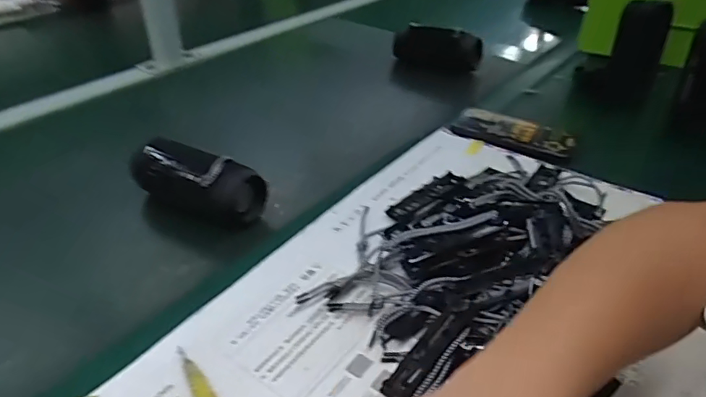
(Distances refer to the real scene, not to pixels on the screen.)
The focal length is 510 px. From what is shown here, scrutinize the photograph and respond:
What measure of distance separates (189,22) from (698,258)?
59.18 inches

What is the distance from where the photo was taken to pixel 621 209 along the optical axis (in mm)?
581

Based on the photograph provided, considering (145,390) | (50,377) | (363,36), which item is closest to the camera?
(145,390)

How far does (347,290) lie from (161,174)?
253 mm

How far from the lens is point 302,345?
1.388ft

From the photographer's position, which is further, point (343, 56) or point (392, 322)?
point (343, 56)

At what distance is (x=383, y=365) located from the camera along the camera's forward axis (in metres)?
0.404

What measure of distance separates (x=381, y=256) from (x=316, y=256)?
0.067m

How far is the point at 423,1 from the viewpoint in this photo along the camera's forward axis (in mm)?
1451

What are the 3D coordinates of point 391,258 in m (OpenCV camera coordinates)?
(0.036, 0.055, 0.471)

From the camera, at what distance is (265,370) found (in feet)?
1.328

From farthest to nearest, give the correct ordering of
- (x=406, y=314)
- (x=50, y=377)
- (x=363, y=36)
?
(x=363, y=36)
(x=50, y=377)
(x=406, y=314)

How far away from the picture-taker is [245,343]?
42.4 centimetres

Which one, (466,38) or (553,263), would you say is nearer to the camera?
(553,263)

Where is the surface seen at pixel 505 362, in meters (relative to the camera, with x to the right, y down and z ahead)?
(0.081, 0.087, 0.271)

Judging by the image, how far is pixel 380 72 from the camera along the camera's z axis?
2.950ft

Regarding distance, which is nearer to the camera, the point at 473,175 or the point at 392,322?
the point at 392,322

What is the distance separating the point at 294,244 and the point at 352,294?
80 millimetres

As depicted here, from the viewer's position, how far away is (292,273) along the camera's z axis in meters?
0.482

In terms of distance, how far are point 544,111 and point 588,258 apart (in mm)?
591

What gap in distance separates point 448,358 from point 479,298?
0.066 meters

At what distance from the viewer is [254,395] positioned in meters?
0.384

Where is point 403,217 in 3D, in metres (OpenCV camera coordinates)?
(0.053, 0.020, 0.534)
